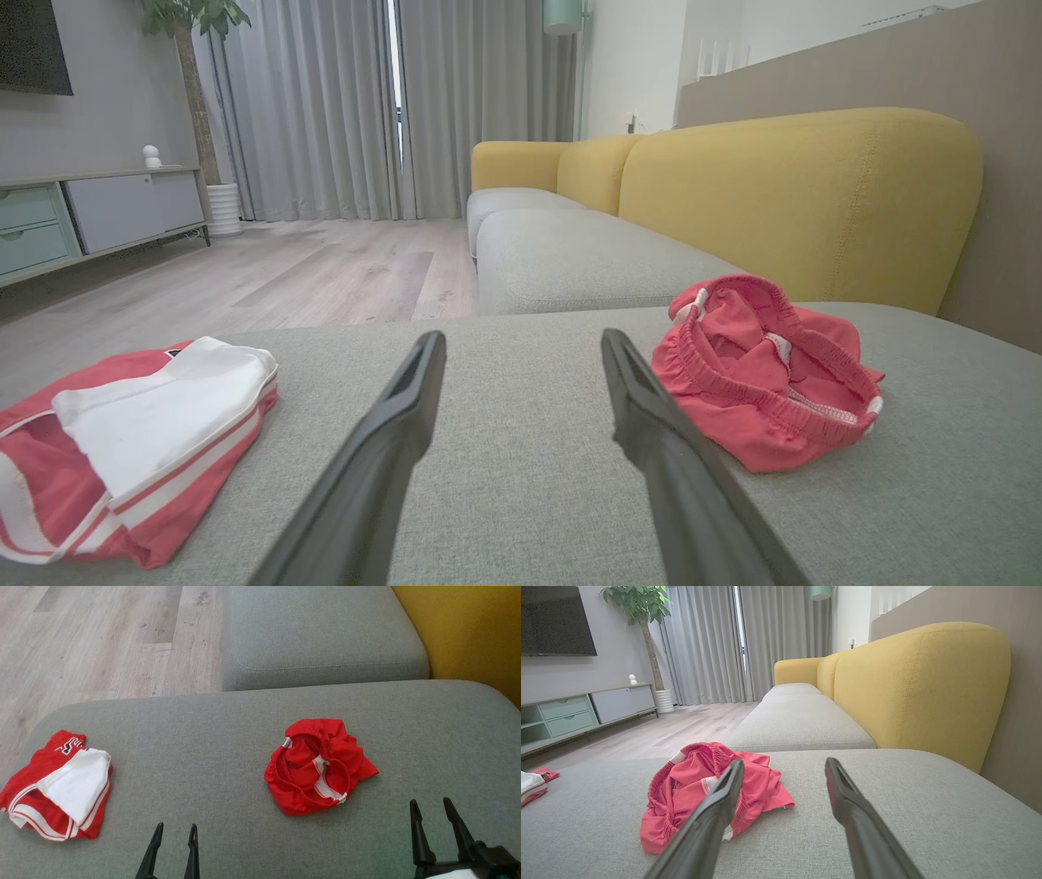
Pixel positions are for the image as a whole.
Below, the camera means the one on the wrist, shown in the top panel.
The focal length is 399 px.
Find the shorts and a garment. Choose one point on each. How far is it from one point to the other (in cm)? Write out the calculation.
Shorts: pixel (146, 425), depth ≈ 23.9 cm
Garment: pixel (764, 383), depth ≈ 28.2 cm
Gap across the image ≈ 40.8 cm
Depth gap = 28.2 - 23.9 = 4.3 cm
Straight-line distance = √(gap across the image² + depth gap²) = √(40.8² + 4.3²) = 41.0 cm
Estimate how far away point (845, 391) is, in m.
0.300
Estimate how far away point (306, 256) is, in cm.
227.7
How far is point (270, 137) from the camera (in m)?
3.238
